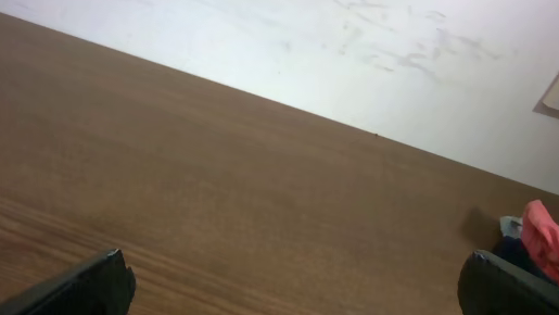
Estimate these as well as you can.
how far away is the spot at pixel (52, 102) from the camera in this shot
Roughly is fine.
The camera is 45 centimeters from the spot at pixel (52, 102).
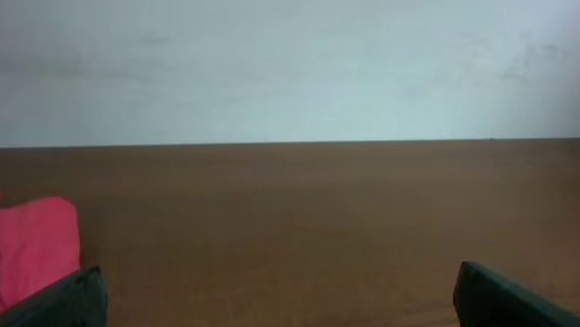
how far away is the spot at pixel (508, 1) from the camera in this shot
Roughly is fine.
The camera is 62 centimeters from the spot at pixel (508, 1).
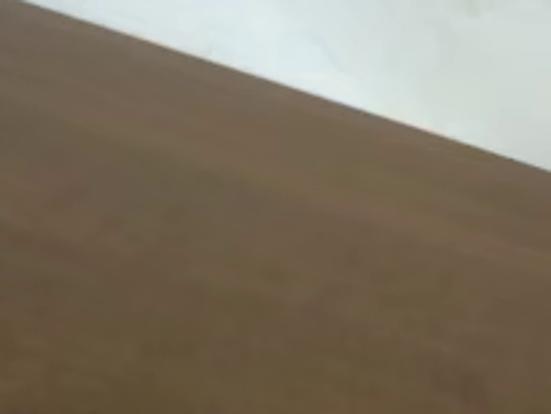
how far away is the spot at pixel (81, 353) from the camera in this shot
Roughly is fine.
The camera is 37 centimeters from the spot at pixel (81, 353).
